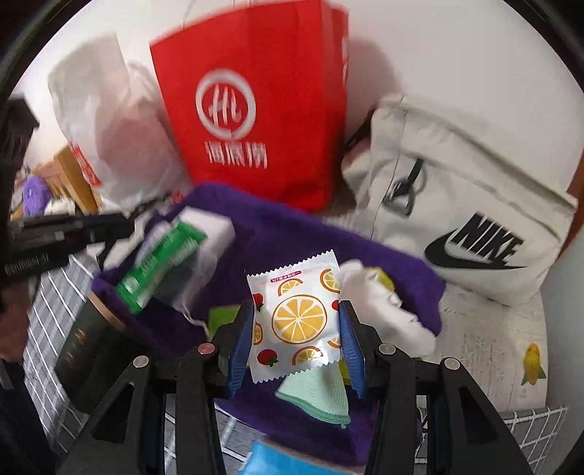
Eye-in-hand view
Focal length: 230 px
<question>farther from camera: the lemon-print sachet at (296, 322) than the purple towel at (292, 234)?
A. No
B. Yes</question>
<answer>A</answer>
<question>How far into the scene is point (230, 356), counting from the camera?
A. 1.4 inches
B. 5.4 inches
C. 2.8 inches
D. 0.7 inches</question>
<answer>C</answer>
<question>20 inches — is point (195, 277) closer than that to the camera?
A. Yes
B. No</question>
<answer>A</answer>
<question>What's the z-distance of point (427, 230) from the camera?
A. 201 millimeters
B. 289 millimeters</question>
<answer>A</answer>
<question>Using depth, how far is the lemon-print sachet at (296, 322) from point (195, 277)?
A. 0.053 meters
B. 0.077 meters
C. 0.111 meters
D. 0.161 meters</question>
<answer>D</answer>
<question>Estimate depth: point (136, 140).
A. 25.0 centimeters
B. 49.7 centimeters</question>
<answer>A</answer>
